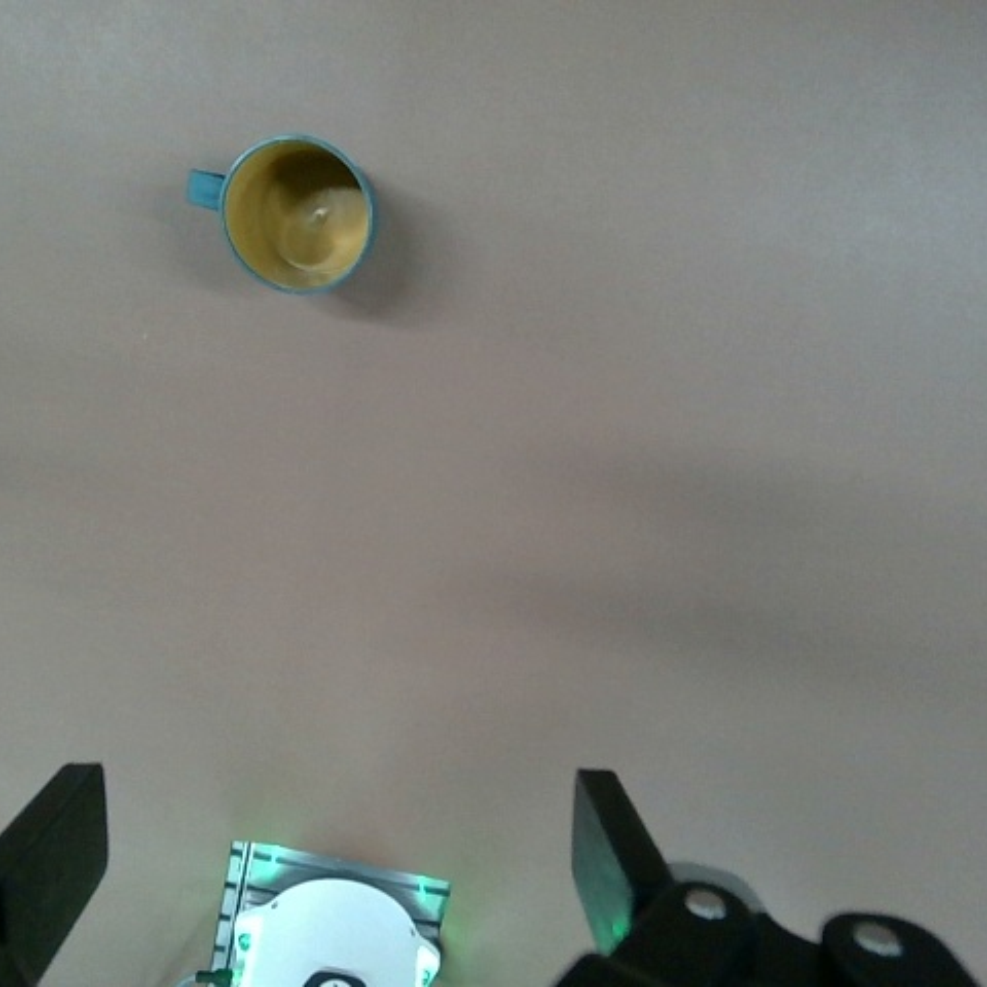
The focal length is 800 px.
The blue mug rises 9.0 centimetres from the work surface.
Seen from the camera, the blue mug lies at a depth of 51.6 centimetres.
